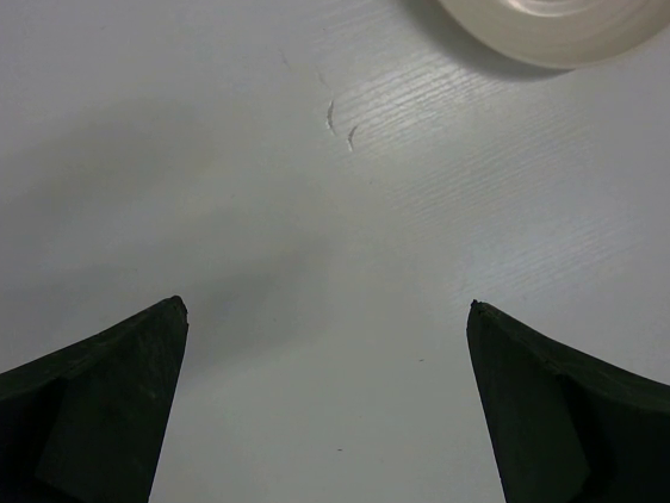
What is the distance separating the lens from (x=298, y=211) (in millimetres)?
275

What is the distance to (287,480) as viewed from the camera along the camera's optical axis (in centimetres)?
31.9

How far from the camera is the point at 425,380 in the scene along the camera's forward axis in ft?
1.027

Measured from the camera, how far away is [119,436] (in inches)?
4.12

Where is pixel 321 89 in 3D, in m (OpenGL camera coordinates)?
(-0.007, 0.090, -0.260)

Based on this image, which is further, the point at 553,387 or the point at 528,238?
the point at 528,238

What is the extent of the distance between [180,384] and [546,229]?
0.252 meters

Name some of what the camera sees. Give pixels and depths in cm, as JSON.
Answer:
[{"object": "cream plate", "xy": [560, 10], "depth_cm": 26.0}]

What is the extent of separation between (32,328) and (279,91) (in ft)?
0.643

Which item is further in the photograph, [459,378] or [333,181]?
[459,378]

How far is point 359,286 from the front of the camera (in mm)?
291

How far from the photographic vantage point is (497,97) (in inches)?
10.73

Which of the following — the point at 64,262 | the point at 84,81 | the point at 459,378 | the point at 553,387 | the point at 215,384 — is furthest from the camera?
the point at 459,378

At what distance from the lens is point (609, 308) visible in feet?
1.042

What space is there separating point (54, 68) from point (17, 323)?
143mm

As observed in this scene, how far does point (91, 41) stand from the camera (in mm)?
241

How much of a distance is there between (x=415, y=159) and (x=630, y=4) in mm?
152

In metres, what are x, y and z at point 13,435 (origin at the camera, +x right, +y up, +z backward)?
(-0.049, -0.028, -0.072)
